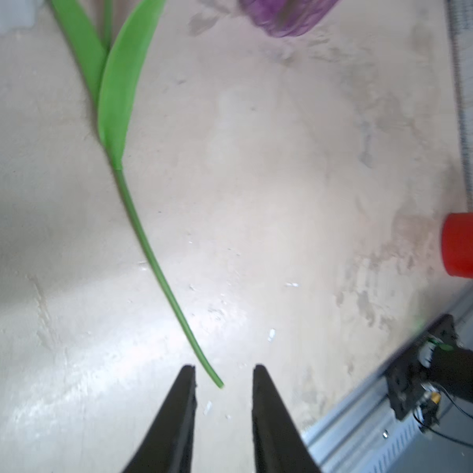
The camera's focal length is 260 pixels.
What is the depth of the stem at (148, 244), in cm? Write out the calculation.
True size ≈ 16.9 cm
Edge pixels: (113, 169), (213, 381)
Size in the image = √((213 − 113)² + (381 − 169)²) = 234 px
Depth = focal length × true size / size in the image = 260 × 16.9 / 234 = 18.8 cm
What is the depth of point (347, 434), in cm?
30.5
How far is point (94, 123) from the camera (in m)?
0.173
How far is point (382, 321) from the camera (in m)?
0.348
